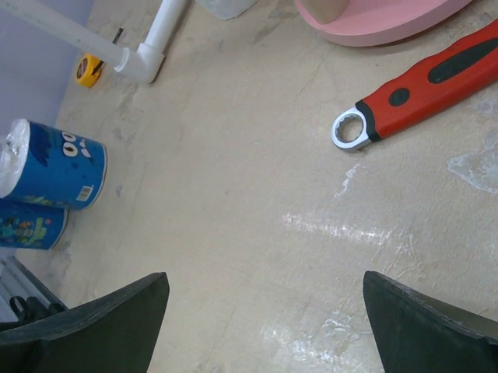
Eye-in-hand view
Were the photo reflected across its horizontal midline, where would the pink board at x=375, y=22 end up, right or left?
Right
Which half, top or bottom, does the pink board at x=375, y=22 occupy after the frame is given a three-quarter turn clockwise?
Top
